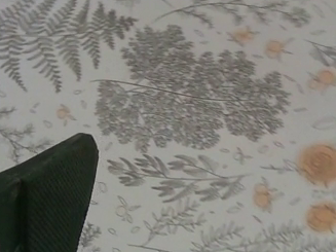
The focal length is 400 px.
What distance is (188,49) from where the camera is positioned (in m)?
0.333

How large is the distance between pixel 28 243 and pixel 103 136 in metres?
0.232

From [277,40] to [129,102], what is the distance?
132 mm

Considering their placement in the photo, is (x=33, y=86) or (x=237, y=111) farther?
(x=33, y=86)

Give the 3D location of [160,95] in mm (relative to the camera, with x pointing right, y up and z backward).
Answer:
(-5, 26, -331)

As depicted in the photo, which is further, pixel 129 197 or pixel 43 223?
pixel 129 197

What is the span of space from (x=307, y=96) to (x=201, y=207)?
0.119 metres

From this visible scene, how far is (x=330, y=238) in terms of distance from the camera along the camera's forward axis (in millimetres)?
286

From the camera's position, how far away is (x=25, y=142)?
0.349 m

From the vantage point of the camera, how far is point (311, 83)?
12.07 inches

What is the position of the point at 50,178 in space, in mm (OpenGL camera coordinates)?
(-32, -14, -116)

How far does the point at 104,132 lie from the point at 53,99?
55 millimetres

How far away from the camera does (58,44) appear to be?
1.179ft

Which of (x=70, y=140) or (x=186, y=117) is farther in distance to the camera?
(x=186, y=117)

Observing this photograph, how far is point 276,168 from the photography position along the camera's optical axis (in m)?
0.302

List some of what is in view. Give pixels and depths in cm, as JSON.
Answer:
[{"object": "flower-patterned table", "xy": [189, 93], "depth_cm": 32.7}]

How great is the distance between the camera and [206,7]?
33.6 cm

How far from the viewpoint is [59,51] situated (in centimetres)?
35.8
